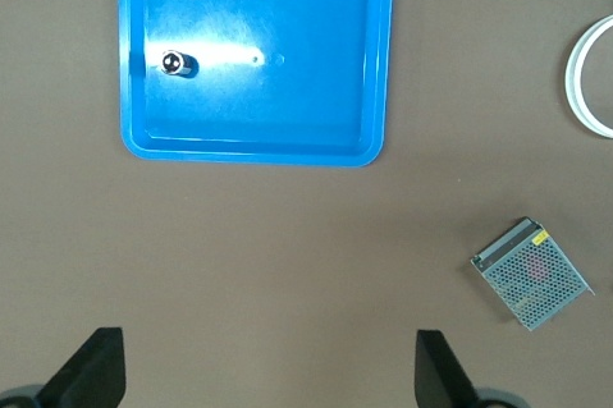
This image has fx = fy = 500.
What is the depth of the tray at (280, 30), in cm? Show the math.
True span ≈ 33.1 cm
Edge pixels: (120, 49), (386, 59)
Span in the image = √((386 − 120)² + (59 − 49)²) = 266 px
Distance = focal length × true span / span in the image = 500 × 33.1 / 266 = 62.2 cm
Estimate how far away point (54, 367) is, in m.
0.711
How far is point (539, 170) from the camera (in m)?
0.666
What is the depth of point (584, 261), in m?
0.686
